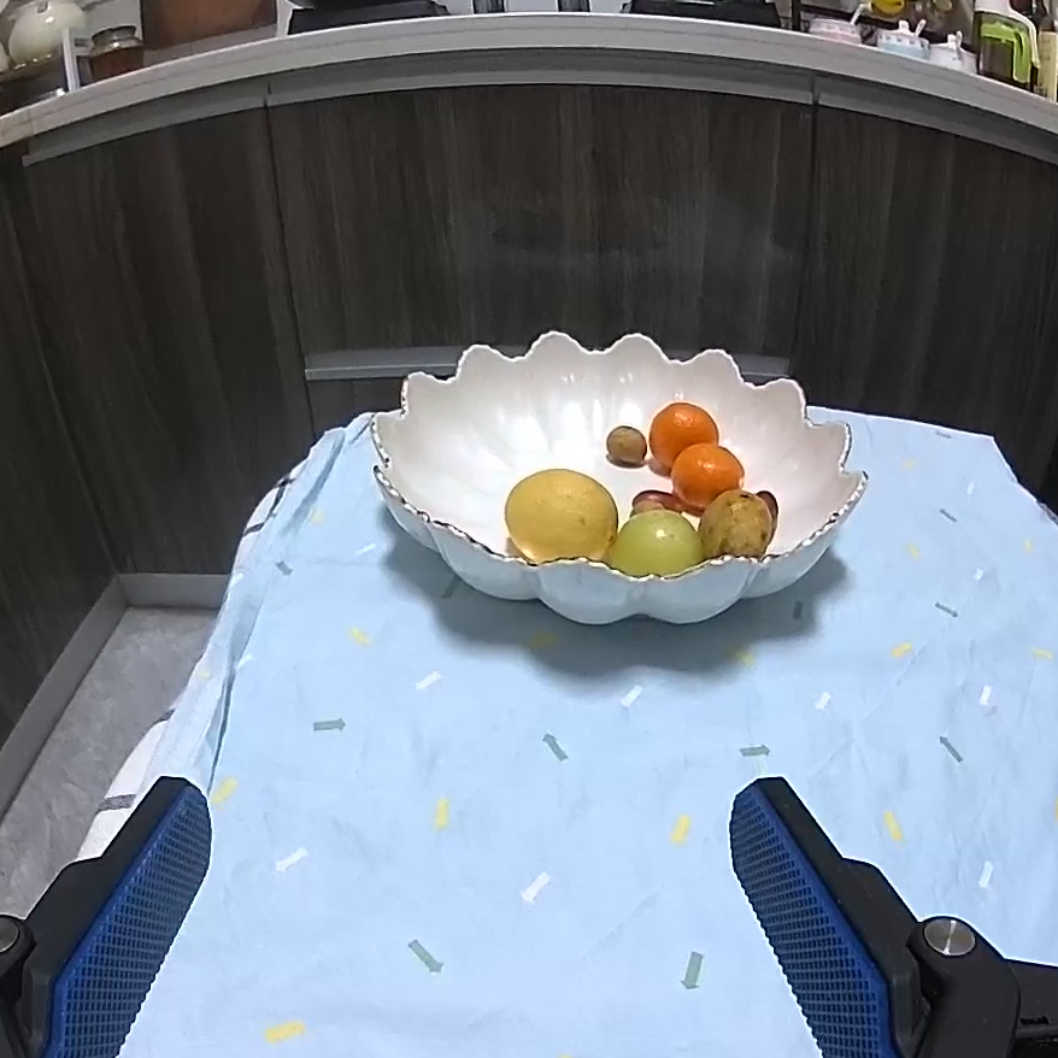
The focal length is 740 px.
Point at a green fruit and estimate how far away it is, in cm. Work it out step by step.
Location: (654, 545)
Edge pixels: (614, 546), (700, 540)
Span in the image = sqrt((700 - 614)**2 + (546 - 540)**2) = 86 px
Physical span ~ 4.4 cm
Distance = focal length * physical span / span in the image = 740 * 4.4 / 86 = 37.9 cm
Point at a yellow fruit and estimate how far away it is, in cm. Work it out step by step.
Location: (560, 515)
Edge pixels: (504, 517), (617, 512)
Span in the image = sqrt((617 - 504)**2 + (517 - 512)**2) = 113 px
Physical span ~ 5.8 cm
Distance = focal length * physical span / span in the image = 740 * 5.8 / 113 = 38.0 cm
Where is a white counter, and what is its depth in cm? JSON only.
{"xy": [478, 51], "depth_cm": 60.5}
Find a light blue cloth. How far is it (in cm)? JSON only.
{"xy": [599, 912], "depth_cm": 25.0}
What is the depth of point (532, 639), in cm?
36.8
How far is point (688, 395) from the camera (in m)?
0.496
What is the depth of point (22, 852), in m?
0.797
